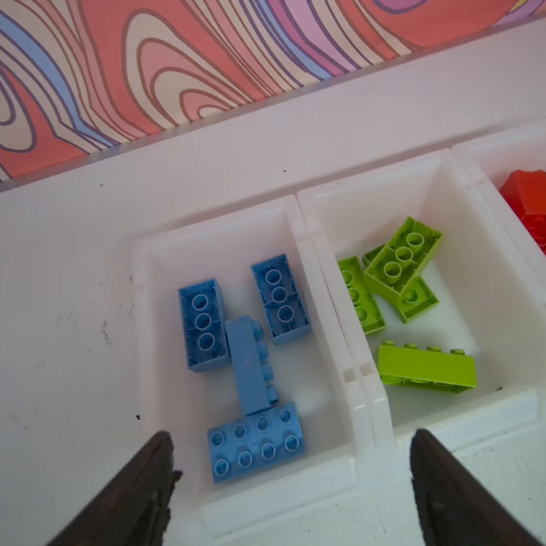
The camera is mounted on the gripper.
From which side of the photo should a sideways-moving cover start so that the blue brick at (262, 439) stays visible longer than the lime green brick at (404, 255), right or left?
right
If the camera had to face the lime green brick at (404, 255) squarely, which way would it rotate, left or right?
right
